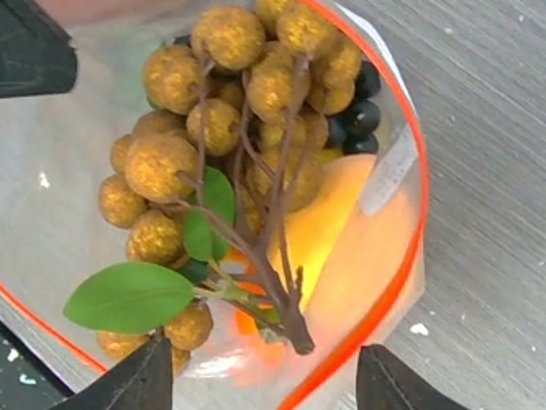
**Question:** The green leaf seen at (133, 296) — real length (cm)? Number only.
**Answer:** 4.1

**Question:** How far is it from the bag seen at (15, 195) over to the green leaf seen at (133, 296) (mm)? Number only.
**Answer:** 290

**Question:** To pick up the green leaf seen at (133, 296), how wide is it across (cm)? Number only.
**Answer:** 2.4

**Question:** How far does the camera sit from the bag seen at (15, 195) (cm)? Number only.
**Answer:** 46.5

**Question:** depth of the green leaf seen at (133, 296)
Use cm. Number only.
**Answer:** 21.9

